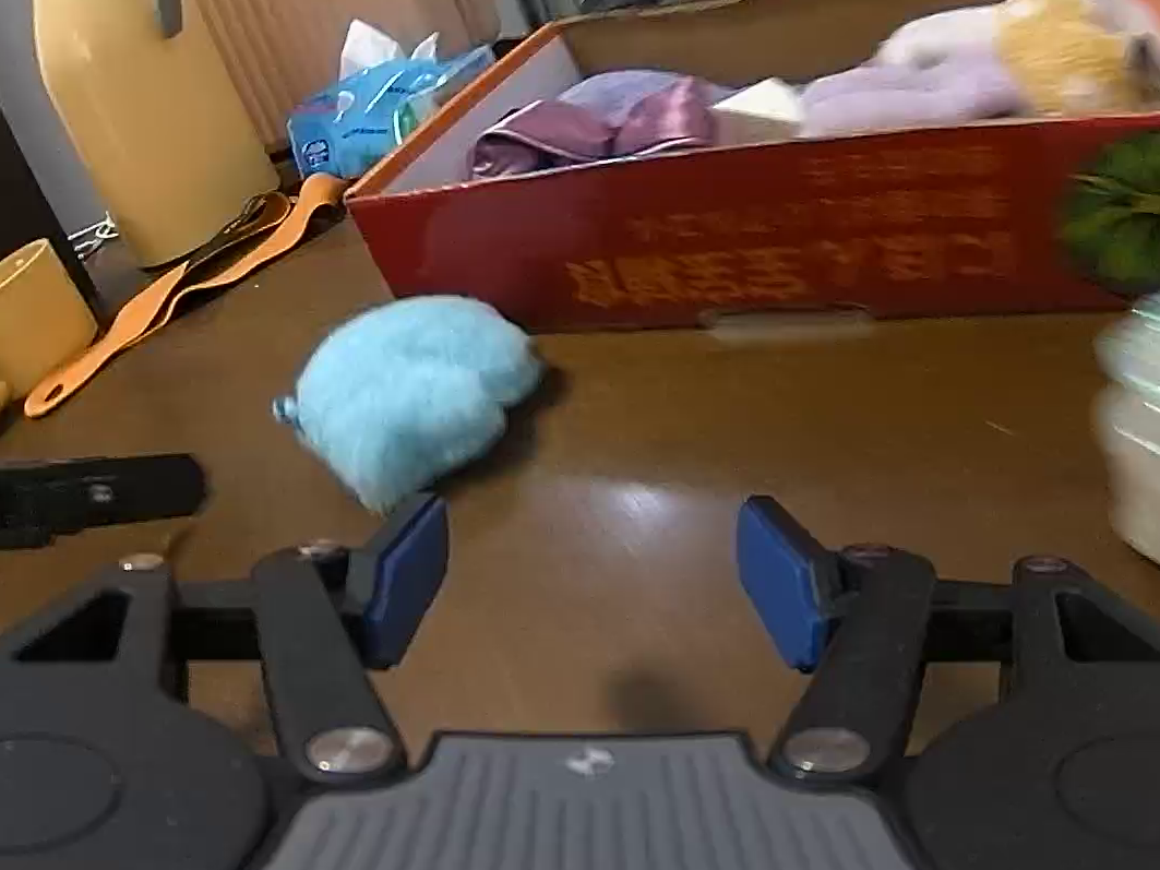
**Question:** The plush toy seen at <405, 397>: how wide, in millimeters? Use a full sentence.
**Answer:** The true width of the plush toy seen at <405, 397> is 77 millimeters.

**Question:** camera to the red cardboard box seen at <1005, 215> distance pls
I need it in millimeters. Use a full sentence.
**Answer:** The photo places the red cardboard box seen at <1005, 215> at a depth of 219 millimeters.

